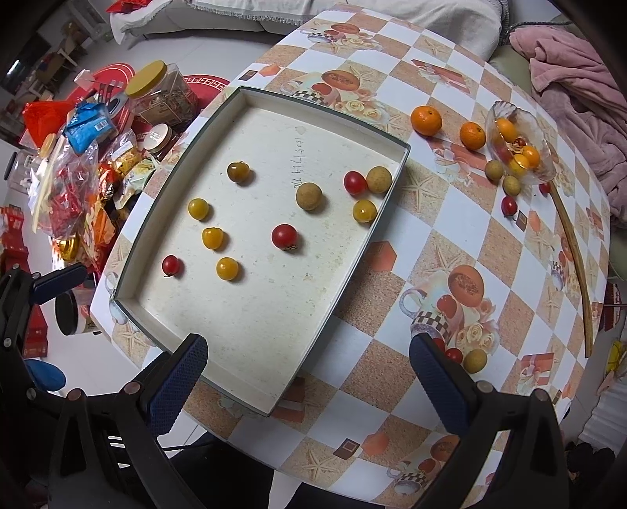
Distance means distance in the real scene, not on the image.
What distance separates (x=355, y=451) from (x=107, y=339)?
1.120ft

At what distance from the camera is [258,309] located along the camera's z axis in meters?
0.225

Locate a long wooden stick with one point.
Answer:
(577, 258)

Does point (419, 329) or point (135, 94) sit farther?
point (135, 94)

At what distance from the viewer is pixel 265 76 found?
25.7 cm

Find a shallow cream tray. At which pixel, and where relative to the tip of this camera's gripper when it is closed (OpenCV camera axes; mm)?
[250,336], offset (-57, 31, 94)

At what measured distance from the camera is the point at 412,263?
0.734ft

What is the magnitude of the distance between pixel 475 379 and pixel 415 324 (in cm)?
11.4

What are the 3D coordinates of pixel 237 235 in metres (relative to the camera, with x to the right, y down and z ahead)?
(-0.070, -0.031, 0.232)

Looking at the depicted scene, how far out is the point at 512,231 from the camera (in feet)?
0.715

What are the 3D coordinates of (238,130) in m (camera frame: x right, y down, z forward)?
(-0.083, -0.164, 0.247)

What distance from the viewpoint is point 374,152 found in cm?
23.6

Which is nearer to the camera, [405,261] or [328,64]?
[405,261]

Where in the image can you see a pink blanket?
[580,85]

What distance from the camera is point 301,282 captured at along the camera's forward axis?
22.5cm

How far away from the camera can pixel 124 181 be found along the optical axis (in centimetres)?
38.5

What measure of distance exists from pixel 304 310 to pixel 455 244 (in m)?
0.174

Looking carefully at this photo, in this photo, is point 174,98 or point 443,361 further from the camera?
point 174,98

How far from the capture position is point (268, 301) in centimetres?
22.5

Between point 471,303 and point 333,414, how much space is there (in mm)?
187
